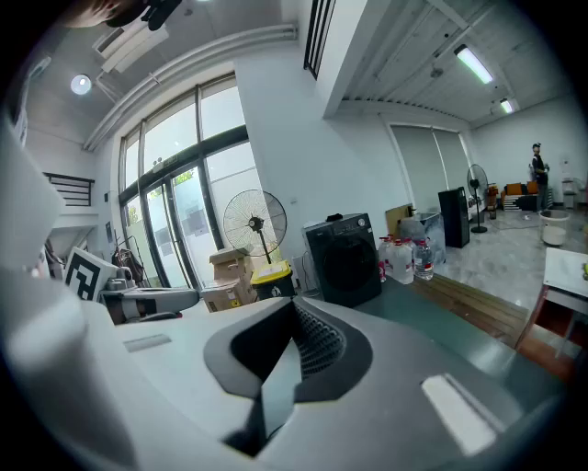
Point <398, 179> lies at roughly 1.94 m from the camera.
Of point <377, 265> and point <320, 117>, the more remote from the camera is point <320, 117>.
The nearer to the camera, of point <395, 235> and point <389, 311>, is point <389, 311>.
Point <352, 208> sits 1.94 m from the camera.
Measured from the camera, point <310, 169> is 1.87 m away.
